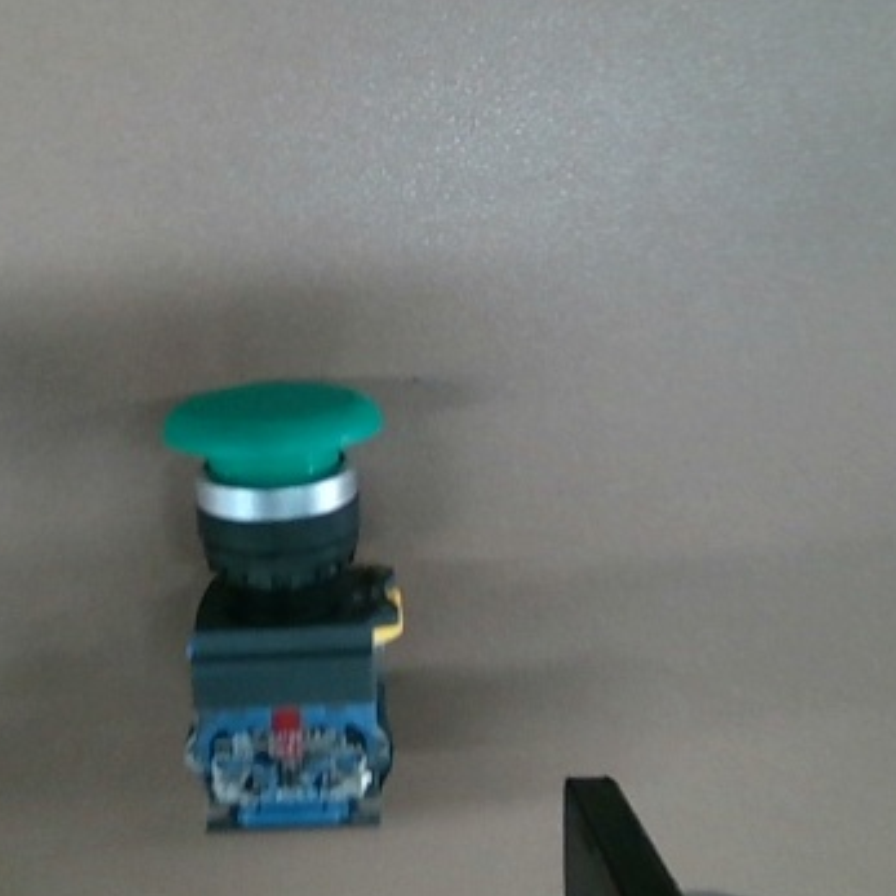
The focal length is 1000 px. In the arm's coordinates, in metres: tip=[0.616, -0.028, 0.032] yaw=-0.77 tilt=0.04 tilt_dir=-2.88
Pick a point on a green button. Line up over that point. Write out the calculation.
Green button: pixel (282, 432)
Where the gripper would land: (277, 755)
Gap right in the picture ~ 0.002 m
Gap up in the picture ~ 0.058 m
Picture right, in the arm's axes = (cos(yaw), sin(yaw)) = (cos(-0.77), sin(-0.77)) = (0.718, -0.696)
Picture up, in the arm's axes = (-sin(yaw), cos(yaw)) = (0.696, 0.718)
Move = gap right * picture right + gap up * picture up = 0.002 * (0.718, -0.696) + 0.058 * (0.696, 0.718) = (0.042, 0.040) m
Target = tip + move = (0.616, -0.028) + (0.042, 0.040) = (0.658, 0.012) m
Distance to move = sqrt(0.042**2 + 0.040**2) = 0.058 m
Lined up already (within 0.02 m)? 0.058 >= 0.02, so no
